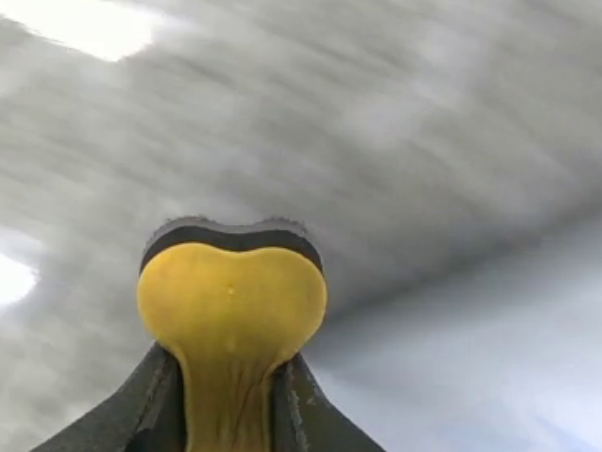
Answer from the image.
Q1. Is it the spot at pixel x=33, y=22 or the spot at pixel x=495, y=418 that's farther from the camera?
A1. spot at pixel x=495, y=418

Q2. How far does the board at x=594, y=361 lie from the point of view of this shot in millimeters? Number only.
A2. 302

Q3. How far back from the lens is the eraser at x=230, y=310 in millimeters? Number only.
A3. 121

Q4. What's the 3D distance the board at x=594, y=361 to the eraser at x=230, y=310 in millimeters? Number only.
A4. 239

Q5. Is it the spot at pixel x=496, y=421 or the spot at pixel x=187, y=40 that's closer to the camera?
A5. spot at pixel x=187, y=40

Q6. Any idea how far the spot at pixel x=187, y=40 is from the spot at pixel x=495, y=418 in millimeters? Number only.
A6. 211

Q7. Measure how much further back the spot at pixel x=475, y=85 is relative to the spot at pixel x=25, y=0. I need it in millimeters. Number only.
A7. 43

